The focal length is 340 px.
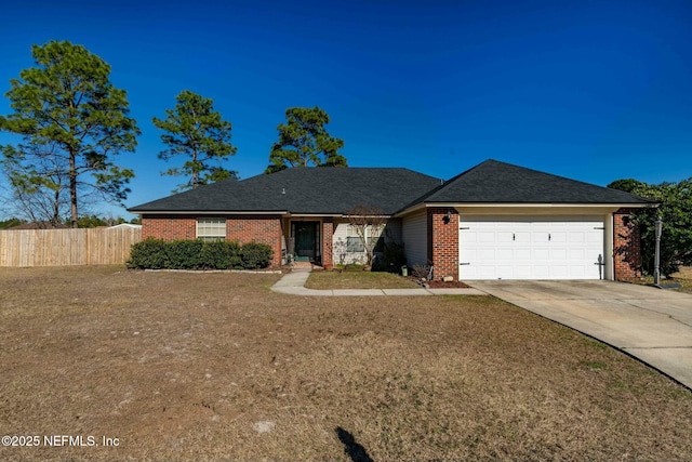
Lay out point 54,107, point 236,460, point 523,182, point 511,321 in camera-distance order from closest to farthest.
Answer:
1. point 236,460
2. point 511,321
3. point 523,182
4. point 54,107

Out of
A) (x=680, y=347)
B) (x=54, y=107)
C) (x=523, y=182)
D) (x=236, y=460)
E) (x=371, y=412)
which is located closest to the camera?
(x=236, y=460)

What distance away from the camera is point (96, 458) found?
2385 mm

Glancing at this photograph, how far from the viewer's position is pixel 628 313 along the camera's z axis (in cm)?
663

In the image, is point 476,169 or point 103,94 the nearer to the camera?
point 476,169

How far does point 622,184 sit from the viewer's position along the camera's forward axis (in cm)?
2956

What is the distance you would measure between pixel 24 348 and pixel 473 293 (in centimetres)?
886

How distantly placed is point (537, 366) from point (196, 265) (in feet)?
43.2

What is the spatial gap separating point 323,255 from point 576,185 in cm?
1055

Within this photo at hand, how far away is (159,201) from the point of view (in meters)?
15.6

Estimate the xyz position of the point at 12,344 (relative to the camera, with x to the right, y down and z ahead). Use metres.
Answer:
(-4.70, 1.60, 4.80)

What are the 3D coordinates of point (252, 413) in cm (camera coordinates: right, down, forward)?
(-82, 161, 300)

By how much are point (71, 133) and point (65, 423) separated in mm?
23727

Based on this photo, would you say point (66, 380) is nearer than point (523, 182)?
Yes

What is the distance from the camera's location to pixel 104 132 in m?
22.1

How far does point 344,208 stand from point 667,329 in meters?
12.5

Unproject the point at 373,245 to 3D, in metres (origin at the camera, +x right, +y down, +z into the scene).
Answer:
(1.32, 0.67, 16.31)

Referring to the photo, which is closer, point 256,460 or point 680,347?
point 256,460

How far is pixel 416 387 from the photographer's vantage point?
352 cm

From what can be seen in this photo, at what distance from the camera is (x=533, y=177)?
13.1 m

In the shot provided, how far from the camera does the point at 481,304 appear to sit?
7605mm

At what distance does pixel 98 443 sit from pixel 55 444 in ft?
1.03

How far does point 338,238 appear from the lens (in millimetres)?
16781
